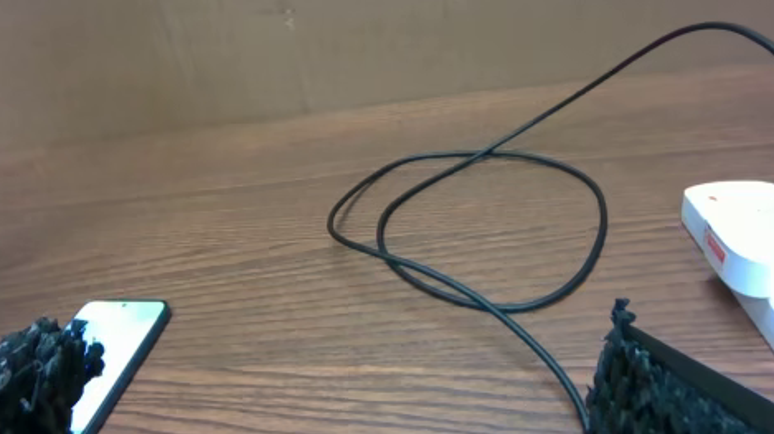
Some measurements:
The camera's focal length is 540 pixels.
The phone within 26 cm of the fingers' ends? no
